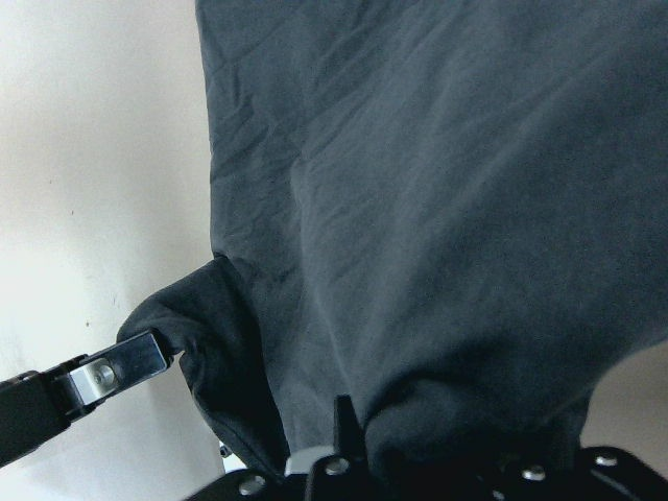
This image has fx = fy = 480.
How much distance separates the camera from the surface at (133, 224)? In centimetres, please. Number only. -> 42.1
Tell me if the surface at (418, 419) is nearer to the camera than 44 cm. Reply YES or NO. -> YES
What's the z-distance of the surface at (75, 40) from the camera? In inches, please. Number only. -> 17.7
